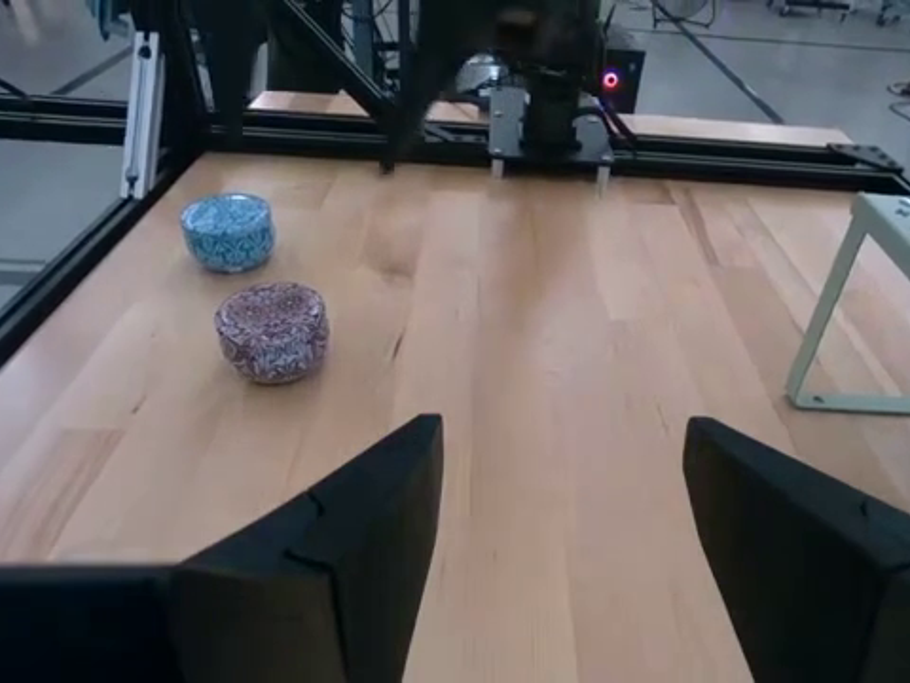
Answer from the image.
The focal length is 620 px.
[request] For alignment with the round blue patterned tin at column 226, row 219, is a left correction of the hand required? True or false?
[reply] True
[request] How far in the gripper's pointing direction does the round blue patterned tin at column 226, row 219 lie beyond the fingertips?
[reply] 0.347 meters
